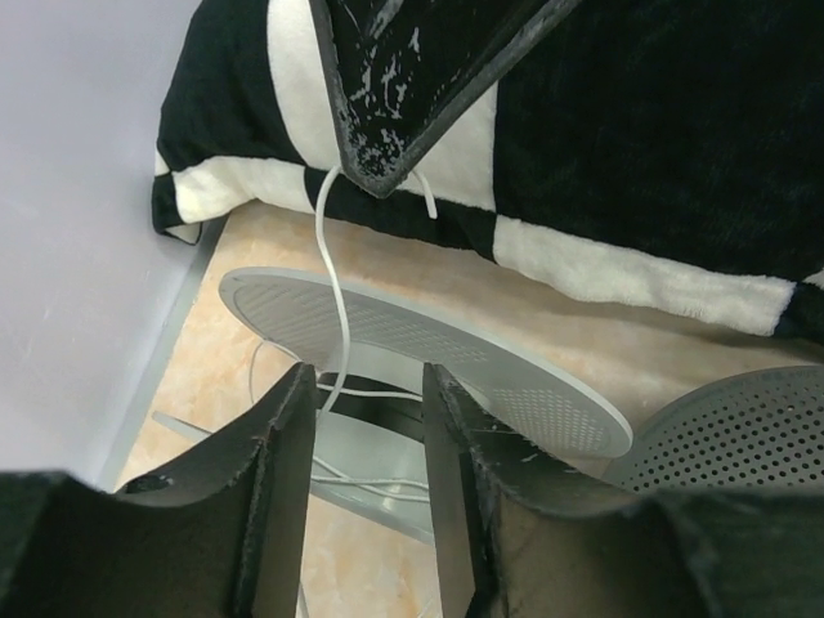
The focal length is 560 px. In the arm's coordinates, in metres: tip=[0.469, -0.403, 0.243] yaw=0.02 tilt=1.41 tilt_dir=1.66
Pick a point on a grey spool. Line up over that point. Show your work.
Grey spool: at (798, 425)
Where the gripper would land: (515, 514)
Gap right in the picture ~ 0.133 m
Gap up in the picture ~ 0.017 m
Picture right, in the arm's axes = (cos(yaw), sin(yaw)) = (cos(0.02), sin(0.02)) = (1.000, 0.020)
Picture up, in the arm's axes = (-sin(yaw), cos(yaw)) = (-0.020, 1.000)
Move = gap right * picture right + gap up * picture up = 0.133 * (1.000, 0.020) + 0.017 * (-0.020, 1.000) = (0.133, 0.020) m
Goal = tip + move = (0.469, -0.403) + (0.133, 0.020) = (0.602, -0.383) m
Length of the move = sqrt(0.133**2 + 0.020**2) = 0.134 m
Lined up to begin with (within 0.02 m)? 0.134 >= 0.02, so no
